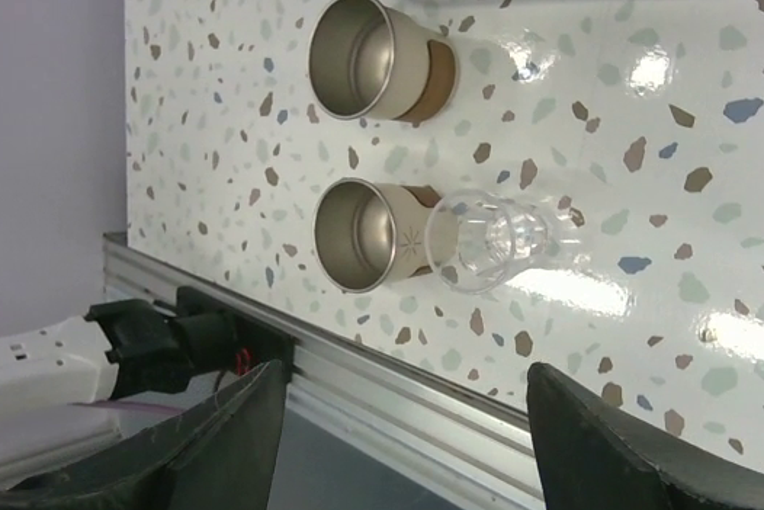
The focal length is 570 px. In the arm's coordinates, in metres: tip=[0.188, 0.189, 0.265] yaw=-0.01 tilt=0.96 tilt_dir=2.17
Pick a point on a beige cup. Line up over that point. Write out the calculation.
Beige cup: at (374, 66)
Going straight down, the gripper lands at: (670, 292)
Gap right in the image ≈ -0.207 m
Gap up in the image ≈ 0.157 m
Image right, in the arm's axes = (cos(yaw), sin(yaw)) = (cos(-0.01), sin(-0.01)) = (1.000, -0.010)
Image up, in the arm's axes = (-sin(yaw), cos(yaw)) = (0.010, 1.000)
Move = gap right × image right + gap up × image up = -0.207 × (1.000, -0.010) + 0.157 × (0.010, 1.000) = (-0.205, 0.159) m
Goal = tip + move = (0.188, 0.189) + (-0.205, 0.159) = (-0.017, 0.348) m
Length of the move = √((-0.205)² + 0.159²) = 0.259 m
Lined up already (within 0.02 m)? 0.259 ≥ 0.02, so no
